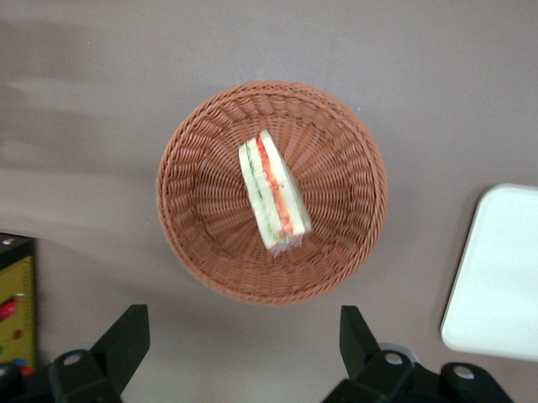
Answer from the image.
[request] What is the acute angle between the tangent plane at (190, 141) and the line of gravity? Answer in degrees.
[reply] 27
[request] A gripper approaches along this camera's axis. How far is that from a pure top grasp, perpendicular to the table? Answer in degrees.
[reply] 14
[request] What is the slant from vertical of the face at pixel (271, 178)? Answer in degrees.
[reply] 47
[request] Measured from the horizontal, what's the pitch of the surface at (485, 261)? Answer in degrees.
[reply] 0
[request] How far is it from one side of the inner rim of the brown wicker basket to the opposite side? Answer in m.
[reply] 0.273
